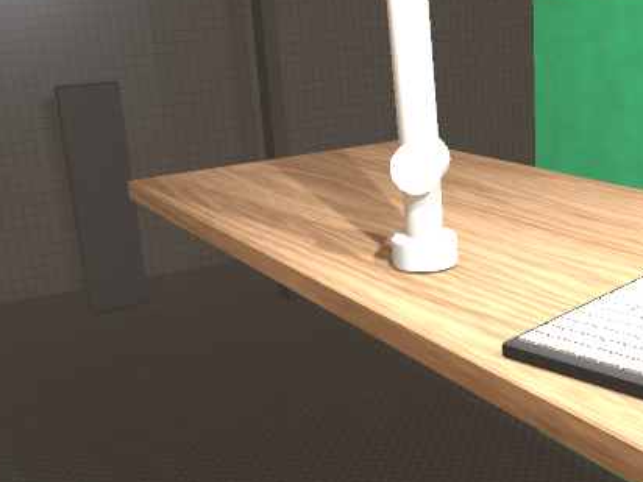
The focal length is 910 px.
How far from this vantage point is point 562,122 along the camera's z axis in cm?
184.6

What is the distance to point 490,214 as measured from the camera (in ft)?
3.784

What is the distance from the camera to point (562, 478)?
1908 millimetres

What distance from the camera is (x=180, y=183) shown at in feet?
4.917

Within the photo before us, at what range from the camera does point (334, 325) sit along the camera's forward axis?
292.9 centimetres
